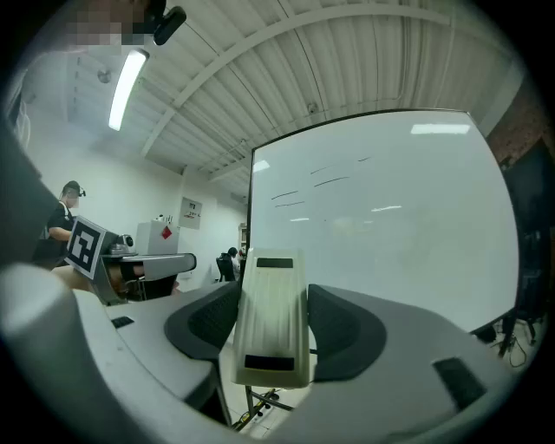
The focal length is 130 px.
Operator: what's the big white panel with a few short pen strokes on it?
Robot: It's a whiteboard.
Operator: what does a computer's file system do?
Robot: It organises how files are stored, named and found on a drive.
Operator: How far is the point at (265, 122) beyond the spot at (272, 313) as seen from the camera? Measure in cm.
Robot: 130.0
Operator: At what distance from the camera does the point at (278, 276) appear? Measure in cm.
Robot: 10.0
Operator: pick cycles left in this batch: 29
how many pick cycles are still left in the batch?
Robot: There are 29 pick cycles left.
Operator: dist the point at (203, 251) to the spot at (272, 313)? Measure in cm.
Robot: 256.2
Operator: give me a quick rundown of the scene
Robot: It's a fisheye view of an indoor workspace, with a pale block-like object between the gripper's dark fingers and a large whiteboard behind it. A person in a dark cap stands at the left near some equipment, and someone else is further back. The ceiling is white and ribbed, with a bright tube light.
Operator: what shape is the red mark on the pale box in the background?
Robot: It's a diamond.
